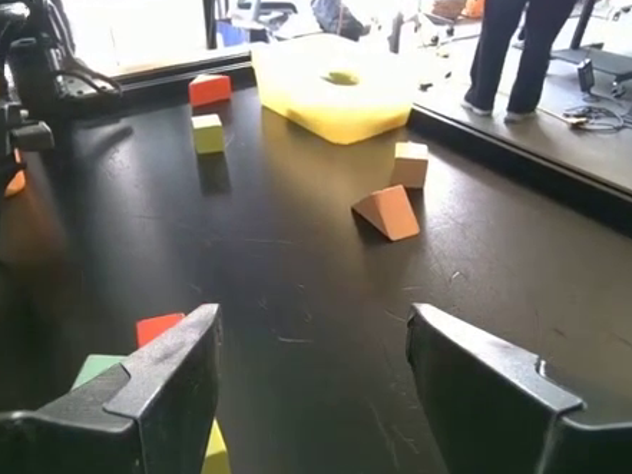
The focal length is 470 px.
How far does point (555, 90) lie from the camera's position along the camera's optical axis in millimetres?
3211

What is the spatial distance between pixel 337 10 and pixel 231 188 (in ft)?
11.779

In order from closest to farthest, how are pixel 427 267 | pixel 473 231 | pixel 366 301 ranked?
pixel 366 301, pixel 427 267, pixel 473 231

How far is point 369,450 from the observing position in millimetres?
236

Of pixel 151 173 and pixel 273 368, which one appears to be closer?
pixel 273 368

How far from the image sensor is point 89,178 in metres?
0.447

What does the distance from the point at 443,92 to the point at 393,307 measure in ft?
10.049

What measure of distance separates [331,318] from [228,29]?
2826 millimetres

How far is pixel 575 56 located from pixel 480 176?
3.658 m

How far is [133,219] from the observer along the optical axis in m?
0.391

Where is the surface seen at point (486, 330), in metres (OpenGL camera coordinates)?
(0.108, -0.059, -0.307)

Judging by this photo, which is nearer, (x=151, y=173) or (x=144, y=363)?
(x=144, y=363)

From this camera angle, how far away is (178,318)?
282 mm

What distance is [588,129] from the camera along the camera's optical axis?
8.914 ft

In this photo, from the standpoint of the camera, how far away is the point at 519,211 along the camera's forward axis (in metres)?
0.421

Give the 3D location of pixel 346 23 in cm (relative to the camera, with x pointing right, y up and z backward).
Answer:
(22.1, 163.3, -361.9)

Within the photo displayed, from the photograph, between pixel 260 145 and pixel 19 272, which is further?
pixel 260 145

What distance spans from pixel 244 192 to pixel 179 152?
11.5cm

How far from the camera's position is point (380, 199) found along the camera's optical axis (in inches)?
14.96

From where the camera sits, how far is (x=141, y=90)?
24.05 inches

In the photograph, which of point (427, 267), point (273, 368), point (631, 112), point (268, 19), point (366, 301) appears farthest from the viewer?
point (268, 19)

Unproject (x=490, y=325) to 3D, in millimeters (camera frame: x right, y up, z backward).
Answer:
(111, -57, -309)

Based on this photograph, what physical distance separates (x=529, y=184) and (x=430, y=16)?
3963 millimetres
